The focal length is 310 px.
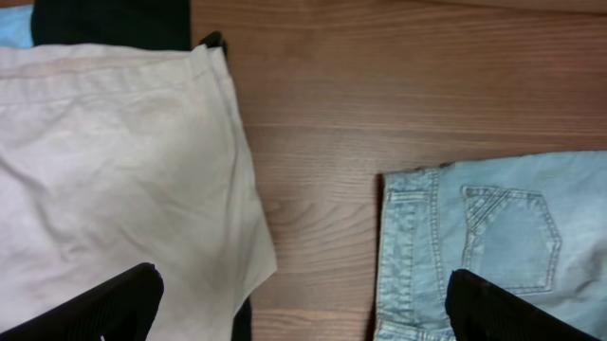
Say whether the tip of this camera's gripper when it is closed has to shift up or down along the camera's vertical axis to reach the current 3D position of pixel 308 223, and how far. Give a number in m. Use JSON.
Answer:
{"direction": "down", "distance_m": 0.027}

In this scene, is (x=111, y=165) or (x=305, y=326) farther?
(x=305, y=326)

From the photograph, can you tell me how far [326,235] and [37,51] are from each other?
1.207 feet

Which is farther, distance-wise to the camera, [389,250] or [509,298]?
[389,250]

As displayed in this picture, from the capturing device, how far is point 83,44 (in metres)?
0.33

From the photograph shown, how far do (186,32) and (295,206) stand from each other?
23.6cm

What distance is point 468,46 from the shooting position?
15.17 inches

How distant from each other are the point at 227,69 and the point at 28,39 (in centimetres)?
21.1

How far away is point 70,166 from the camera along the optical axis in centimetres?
30.8

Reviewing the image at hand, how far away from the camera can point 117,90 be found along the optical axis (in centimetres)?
32.2

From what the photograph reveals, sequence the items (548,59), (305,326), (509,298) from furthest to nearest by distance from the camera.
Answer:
(548,59) > (305,326) > (509,298)

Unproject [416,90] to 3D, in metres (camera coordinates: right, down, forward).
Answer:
(0.138, -0.099, 0.378)

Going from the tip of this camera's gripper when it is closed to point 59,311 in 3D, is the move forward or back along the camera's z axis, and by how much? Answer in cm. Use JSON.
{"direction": "back", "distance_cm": 3.2}

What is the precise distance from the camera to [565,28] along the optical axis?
39.6cm

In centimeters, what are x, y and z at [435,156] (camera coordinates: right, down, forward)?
(16.0, -1.8, 37.6)

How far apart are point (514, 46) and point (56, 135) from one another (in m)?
0.54

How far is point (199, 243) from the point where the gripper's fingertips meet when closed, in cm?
25.2

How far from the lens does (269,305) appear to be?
35.0 cm

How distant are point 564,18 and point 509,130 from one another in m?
0.17

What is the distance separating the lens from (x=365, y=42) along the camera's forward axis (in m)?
0.38

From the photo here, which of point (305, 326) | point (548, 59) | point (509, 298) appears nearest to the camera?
point (509, 298)

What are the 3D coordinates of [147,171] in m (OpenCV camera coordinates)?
(-0.164, 0.001, 0.320)

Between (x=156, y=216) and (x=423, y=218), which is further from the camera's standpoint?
(x=423, y=218)

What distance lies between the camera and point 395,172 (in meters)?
0.37

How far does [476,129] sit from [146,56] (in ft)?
1.30

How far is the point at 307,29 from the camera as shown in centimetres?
37.2

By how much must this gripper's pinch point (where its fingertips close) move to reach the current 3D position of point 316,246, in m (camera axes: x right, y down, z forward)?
(0.014, 0.054, 0.263)
